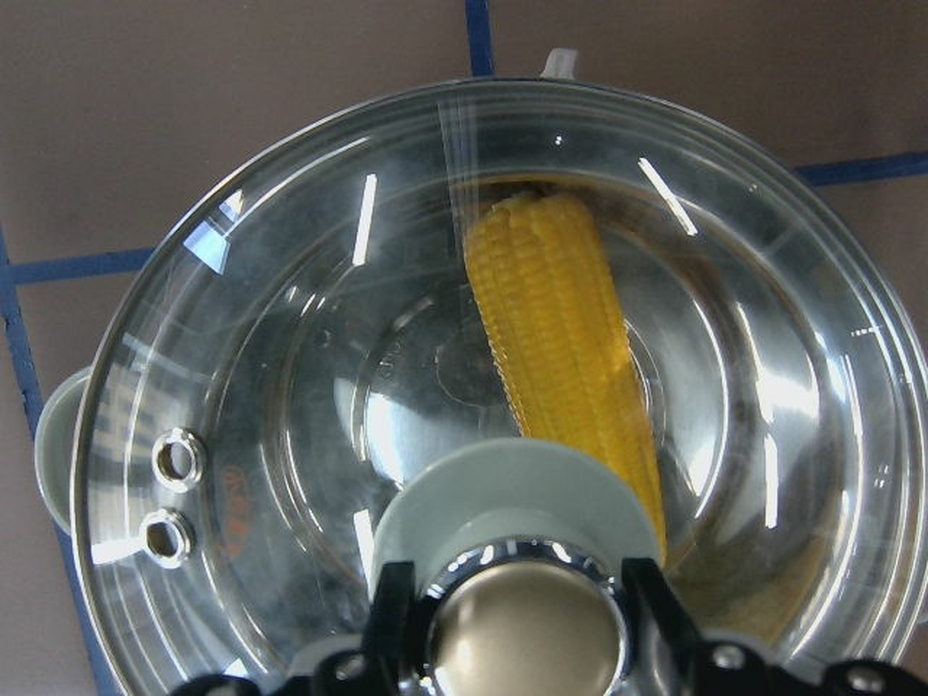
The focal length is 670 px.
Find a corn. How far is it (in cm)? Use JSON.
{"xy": [558, 334], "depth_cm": 22.5}
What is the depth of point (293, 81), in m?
0.301
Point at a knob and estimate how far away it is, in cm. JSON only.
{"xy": [529, 631], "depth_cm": 13.3}
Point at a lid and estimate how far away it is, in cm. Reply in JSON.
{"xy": [292, 364], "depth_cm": 25.6}
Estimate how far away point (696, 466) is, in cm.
27.6
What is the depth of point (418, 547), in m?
0.156
